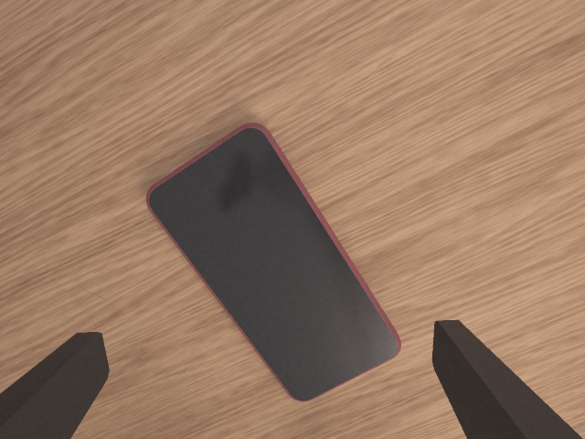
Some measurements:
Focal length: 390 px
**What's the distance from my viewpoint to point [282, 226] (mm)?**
It's about 186 millimetres away.

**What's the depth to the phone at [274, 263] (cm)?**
I'd estimate 19.2 centimetres.

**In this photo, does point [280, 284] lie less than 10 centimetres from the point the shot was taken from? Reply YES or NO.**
NO

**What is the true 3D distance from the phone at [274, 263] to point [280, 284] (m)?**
Straight line: 0.012 metres.

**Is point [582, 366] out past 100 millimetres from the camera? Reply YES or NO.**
YES

